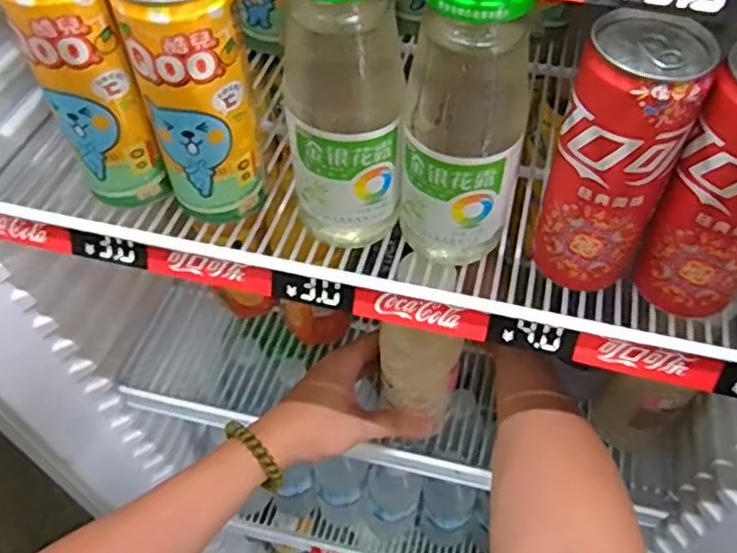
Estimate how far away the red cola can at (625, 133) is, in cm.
33.5
